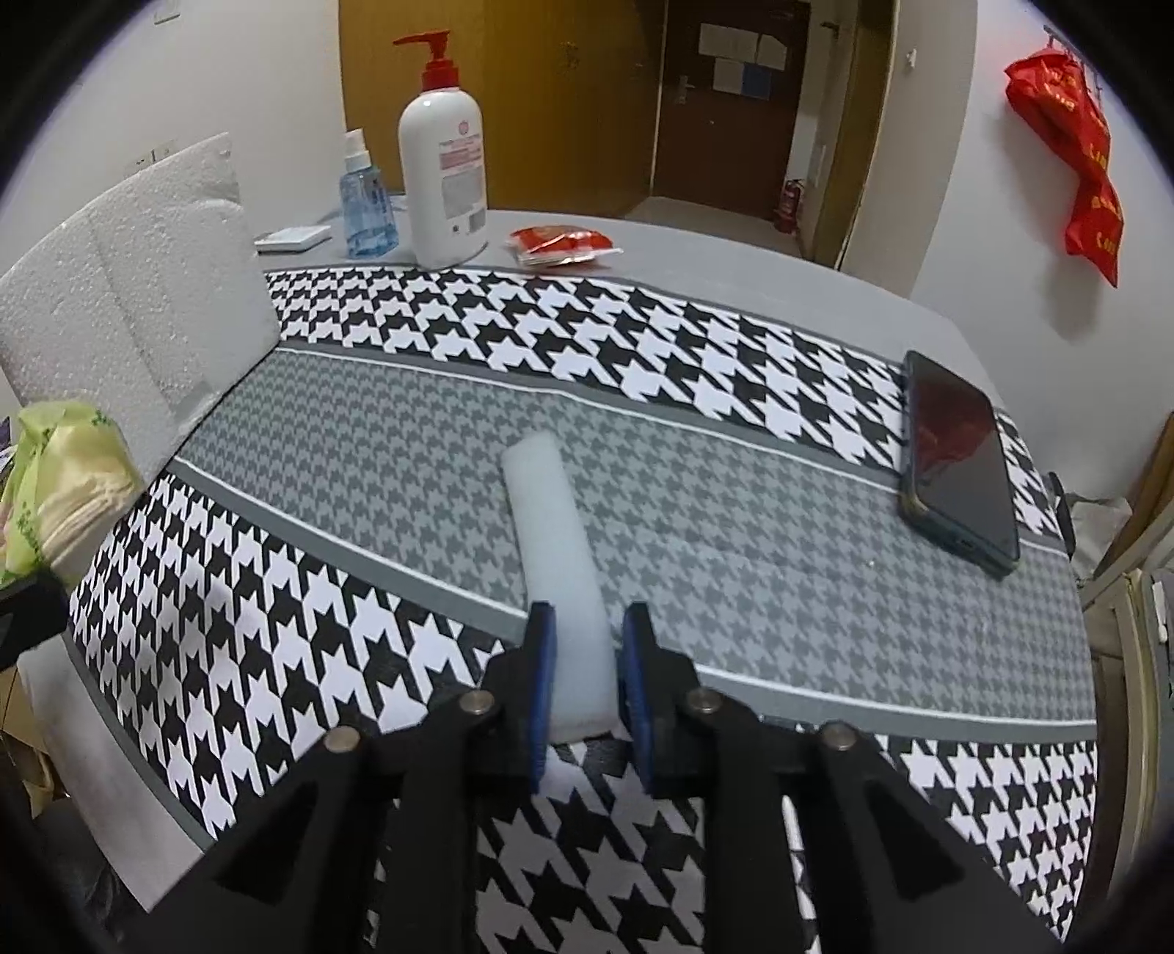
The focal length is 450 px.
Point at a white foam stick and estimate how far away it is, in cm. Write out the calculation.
Location: (552, 538)
Edge pixels: (527, 592), (597, 580)
Size in pixels = sqrt((597 - 527)^2 + (592 - 580)^2) = 71 px
Real size ≈ 2.2 cm
Distance from the camera = focal length * real size / size in pixels = 450 * 2.2 / 71 = 13.9 cm
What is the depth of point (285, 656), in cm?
12.3
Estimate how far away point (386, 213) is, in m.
0.32
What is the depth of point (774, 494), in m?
0.17
